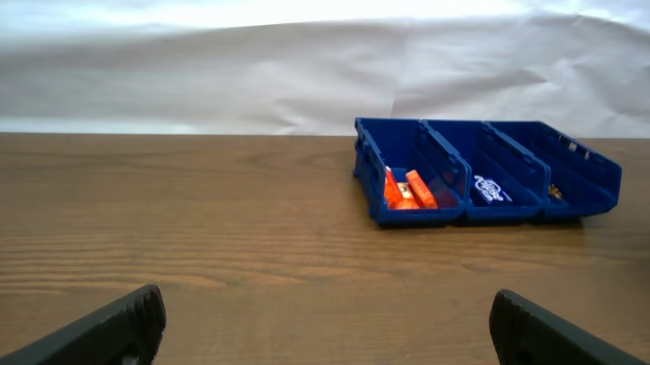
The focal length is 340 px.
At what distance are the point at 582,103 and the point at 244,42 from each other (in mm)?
646

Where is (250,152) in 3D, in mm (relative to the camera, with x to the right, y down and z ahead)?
(-123, -50, 559)

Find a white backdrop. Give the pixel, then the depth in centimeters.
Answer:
[308,69], 56.6 centimeters

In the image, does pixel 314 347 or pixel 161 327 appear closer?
pixel 161 327

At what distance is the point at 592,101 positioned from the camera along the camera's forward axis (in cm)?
66.4

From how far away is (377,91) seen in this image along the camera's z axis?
0.599 metres

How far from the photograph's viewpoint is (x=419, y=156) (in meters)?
0.486

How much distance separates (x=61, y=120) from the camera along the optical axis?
0.572 meters

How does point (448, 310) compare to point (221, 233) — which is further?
point (221, 233)

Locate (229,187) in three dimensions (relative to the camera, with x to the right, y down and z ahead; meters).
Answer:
(-0.130, 0.007, 0.463)

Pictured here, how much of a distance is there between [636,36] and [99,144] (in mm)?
939

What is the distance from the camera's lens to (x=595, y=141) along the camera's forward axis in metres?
0.696

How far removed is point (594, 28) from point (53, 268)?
84.5cm

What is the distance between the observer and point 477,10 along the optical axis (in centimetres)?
54.6

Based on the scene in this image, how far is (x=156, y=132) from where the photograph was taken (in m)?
0.598

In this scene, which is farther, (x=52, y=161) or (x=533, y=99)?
(x=533, y=99)

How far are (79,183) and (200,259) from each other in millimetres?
242

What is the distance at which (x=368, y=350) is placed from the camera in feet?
0.886

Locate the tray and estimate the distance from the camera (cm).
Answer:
(579, 164), 45.4 cm
